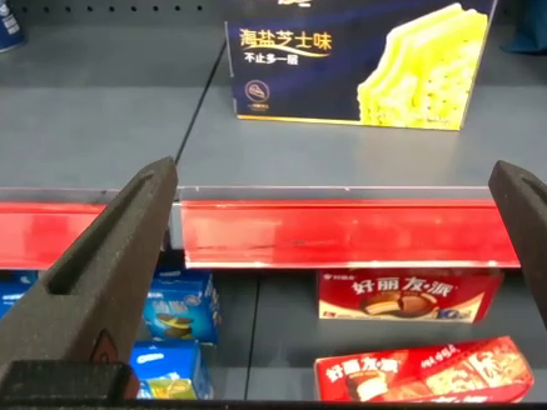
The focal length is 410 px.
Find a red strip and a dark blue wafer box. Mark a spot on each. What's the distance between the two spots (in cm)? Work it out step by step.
Red strip: pixel (346, 230), depth ~ 25.5 cm
Dark blue wafer box: pixel (361, 46), depth ~ 27.2 cm
Difference in the image plane ~ 12.2 cm
Depth difference = 27.2 - 25.5 = 1.7 cm
Total distance = sqrt(difference in the image plane**2 + depth difference**2) = sqrt(12.2**2 + 1.7**2) = 12.3 cm
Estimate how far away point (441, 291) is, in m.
0.614
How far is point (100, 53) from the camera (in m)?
0.411
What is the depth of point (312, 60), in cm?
27.9
